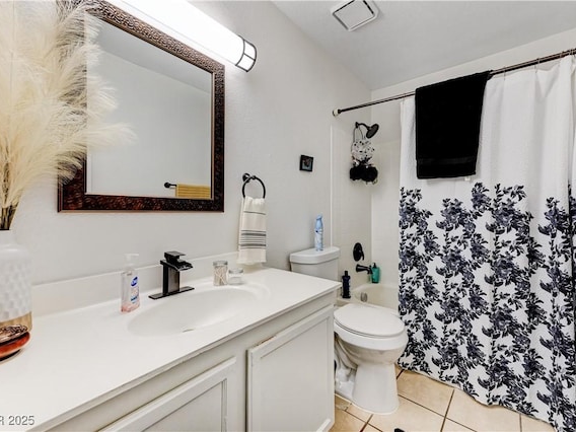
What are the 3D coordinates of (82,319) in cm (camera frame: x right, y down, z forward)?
(-60, 31, 81)

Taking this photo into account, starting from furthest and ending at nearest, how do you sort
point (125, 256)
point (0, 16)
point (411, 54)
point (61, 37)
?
point (411, 54)
point (125, 256)
point (61, 37)
point (0, 16)

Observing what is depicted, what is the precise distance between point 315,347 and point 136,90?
1231 millimetres

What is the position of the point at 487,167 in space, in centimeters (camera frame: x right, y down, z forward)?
(116, -28, 146)

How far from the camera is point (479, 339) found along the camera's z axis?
1473 mm

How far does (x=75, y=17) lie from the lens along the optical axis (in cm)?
83

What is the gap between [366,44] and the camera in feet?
6.12

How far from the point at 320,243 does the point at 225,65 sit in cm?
115

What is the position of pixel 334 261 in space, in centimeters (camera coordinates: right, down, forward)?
(31, 30, 175)

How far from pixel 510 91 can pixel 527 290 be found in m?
1.10

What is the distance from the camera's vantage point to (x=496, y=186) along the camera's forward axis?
56.7 inches

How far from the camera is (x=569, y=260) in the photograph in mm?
1215

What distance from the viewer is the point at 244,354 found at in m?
0.79

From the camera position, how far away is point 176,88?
1164mm

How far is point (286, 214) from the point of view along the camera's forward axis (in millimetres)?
1659

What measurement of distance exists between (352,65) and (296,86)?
2.45ft

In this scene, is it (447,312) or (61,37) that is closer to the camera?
(61,37)

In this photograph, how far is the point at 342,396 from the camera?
1531 mm

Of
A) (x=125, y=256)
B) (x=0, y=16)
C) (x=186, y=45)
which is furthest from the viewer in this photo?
(x=186, y=45)

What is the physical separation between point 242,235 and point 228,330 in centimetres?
63

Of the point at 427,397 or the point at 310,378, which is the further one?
the point at 427,397

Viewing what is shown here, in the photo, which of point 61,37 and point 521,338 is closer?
point 61,37

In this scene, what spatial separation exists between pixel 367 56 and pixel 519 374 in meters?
2.29
